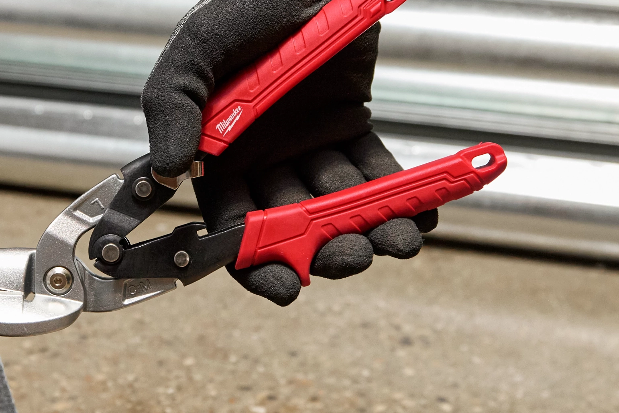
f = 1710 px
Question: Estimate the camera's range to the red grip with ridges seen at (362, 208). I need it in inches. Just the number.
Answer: 31.9

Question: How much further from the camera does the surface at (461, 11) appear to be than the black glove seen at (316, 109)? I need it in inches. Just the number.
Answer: 22.8

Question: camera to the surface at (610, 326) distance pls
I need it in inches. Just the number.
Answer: 50.5

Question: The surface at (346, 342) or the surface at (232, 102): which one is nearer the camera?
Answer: surface at (232, 102)

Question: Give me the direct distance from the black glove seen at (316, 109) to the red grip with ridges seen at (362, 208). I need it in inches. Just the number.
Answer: 3.0

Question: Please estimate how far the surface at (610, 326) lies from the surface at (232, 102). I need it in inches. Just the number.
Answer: 23.0

